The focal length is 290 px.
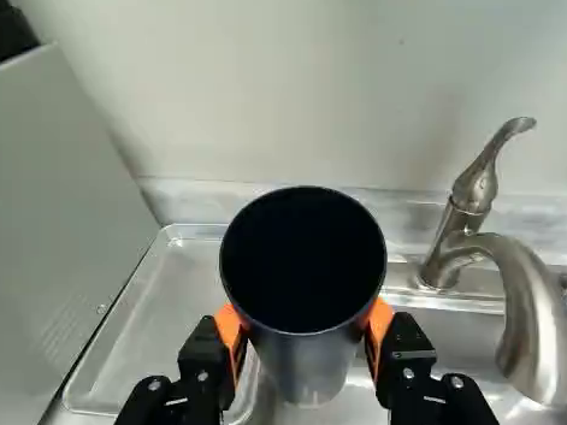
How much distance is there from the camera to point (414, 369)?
11.4 cm

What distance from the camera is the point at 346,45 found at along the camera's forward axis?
35.9 cm

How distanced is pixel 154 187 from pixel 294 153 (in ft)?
0.85

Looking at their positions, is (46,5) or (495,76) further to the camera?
(46,5)

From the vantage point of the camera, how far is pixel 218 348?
125mm

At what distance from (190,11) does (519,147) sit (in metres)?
0.46

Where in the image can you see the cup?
[309, 364]

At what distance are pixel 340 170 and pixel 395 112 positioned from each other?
11.6 cm

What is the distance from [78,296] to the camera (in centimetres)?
37.0

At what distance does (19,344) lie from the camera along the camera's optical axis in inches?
11.73

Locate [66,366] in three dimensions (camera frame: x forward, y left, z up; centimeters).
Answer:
(35.0, 26.9, -19.1)

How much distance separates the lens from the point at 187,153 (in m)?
0.50

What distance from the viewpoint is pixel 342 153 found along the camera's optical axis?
45.1 centimetres

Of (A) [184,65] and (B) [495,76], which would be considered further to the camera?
(A) [184,65]

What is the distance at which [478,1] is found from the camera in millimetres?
309

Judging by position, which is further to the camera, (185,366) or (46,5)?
(46,5)

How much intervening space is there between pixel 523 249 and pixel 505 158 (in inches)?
9.65

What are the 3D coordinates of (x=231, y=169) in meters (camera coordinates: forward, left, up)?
(0.508, 0.087, 0.071)
